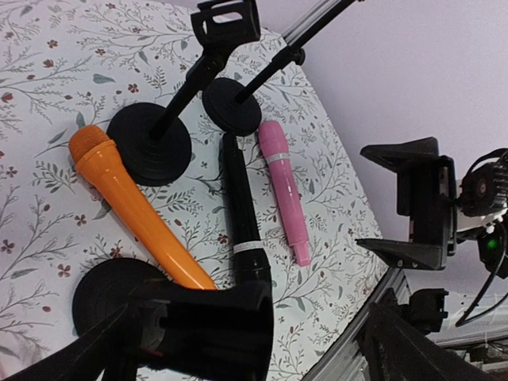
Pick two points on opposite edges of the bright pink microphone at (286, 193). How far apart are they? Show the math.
True size ≈ 23.1 cm
Edge pixels: (268, 121), (304, 265)
Apparent size = sqrt((304 - 268)^2 + (265 - 121)^2) = 148 px
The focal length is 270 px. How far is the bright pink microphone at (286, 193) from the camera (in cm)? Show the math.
Depth = focal length * true size / apparent size = 270 * 23.1 / 148 = 42.1 cm
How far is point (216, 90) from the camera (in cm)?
40.5
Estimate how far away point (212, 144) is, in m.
0.384
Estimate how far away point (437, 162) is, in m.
0.228
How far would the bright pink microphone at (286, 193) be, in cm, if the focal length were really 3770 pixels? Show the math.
Depth = focal length * true size / apparent size = 3770 * 23.1 / 148 = 588.4 cm
